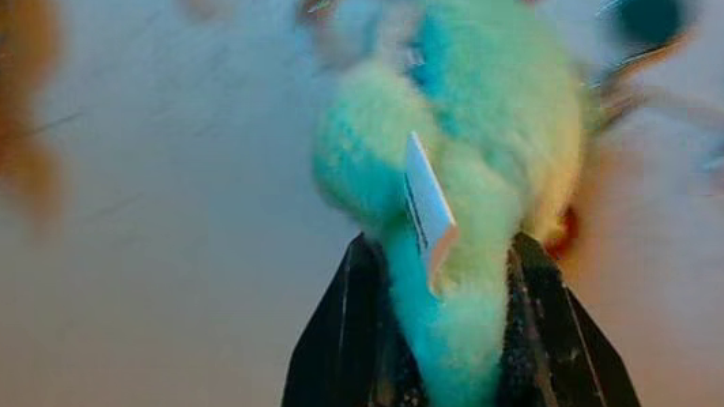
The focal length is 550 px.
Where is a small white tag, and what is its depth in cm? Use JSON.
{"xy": [426, 206], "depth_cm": 7.4}
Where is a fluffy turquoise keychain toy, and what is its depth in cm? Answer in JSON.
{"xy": [457, 159], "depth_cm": 8.5}
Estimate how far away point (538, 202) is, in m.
0.09
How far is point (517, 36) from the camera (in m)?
0.10
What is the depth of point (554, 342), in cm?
7.3
